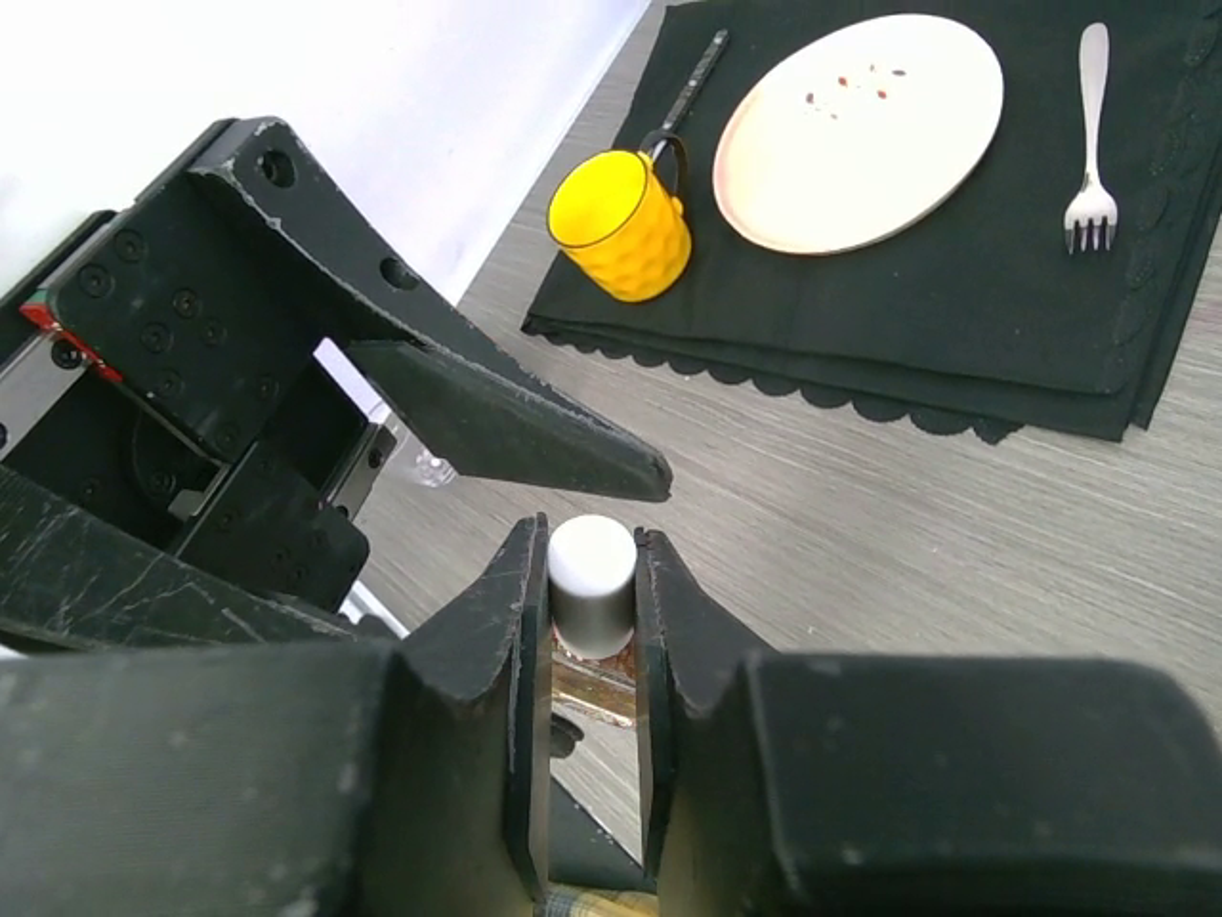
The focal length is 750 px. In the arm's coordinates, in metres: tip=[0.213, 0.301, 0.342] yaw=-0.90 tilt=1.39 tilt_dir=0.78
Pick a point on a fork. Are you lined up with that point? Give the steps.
Fork: at (1093, 214)
Spot straight below the gripper: (928, 737)
Gap right in the image ≈ 0.149 m
Gap up in the image ≈ 0.279 m
Image right, in the arm's axes = (cos(yaw), sin(yaw)) = (cos(-0.90), sin(-0.90)) = (0.622, -0.783)
Image up, in the arm's axes = (-sin(yaw), cos(yaw)) = (0.783, 0.622)
Move = gap right × image right + gap up × image up = 0.149 × (0.622, -0.783) + 0.279 × (0.783, 0.622) = (0.311, 0.057) m
Goal = tip + move = (0.213, 0.301) + (0.311, 0.057) = (0.524, 0.358) m
Length of the move = √(0.311² + 0.057²) = 0.316 m
Lined up (within 0.02 m)? 0.316 ≥ 0.02, so no
